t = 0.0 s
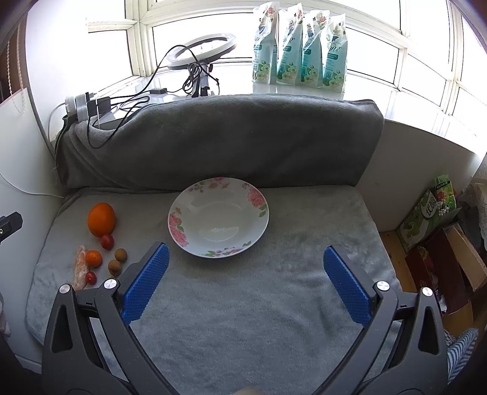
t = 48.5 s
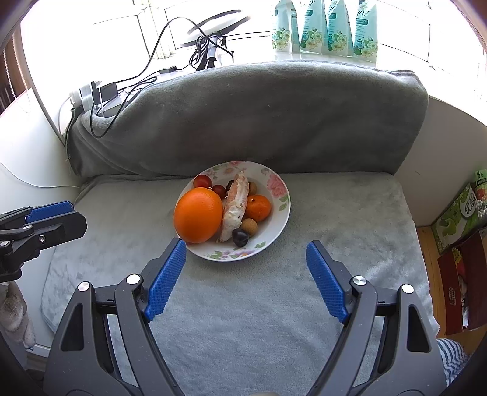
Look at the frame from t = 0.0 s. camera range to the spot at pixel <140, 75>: 31.0in
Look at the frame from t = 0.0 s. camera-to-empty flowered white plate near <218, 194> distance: 14.7in
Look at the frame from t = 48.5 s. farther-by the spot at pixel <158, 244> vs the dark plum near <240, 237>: 1.9in
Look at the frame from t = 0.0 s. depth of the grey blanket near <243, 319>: 8.5in
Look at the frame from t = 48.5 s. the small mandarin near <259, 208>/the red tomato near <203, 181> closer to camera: the small mandarin
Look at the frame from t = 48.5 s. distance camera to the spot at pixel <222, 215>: 9.5in
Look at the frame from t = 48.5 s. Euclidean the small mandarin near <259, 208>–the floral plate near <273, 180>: 2.4in
